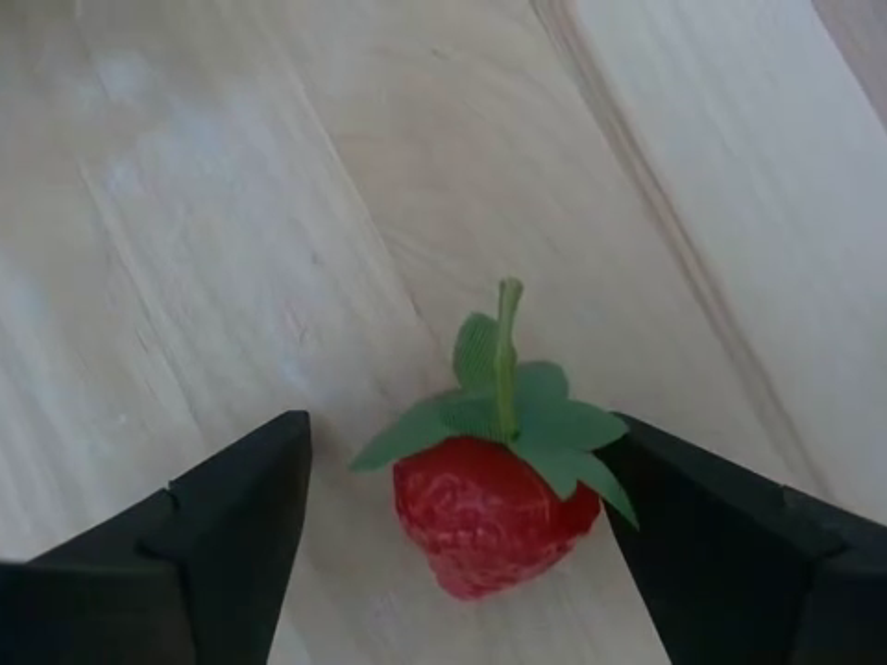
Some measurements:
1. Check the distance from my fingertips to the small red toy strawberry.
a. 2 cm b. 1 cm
a
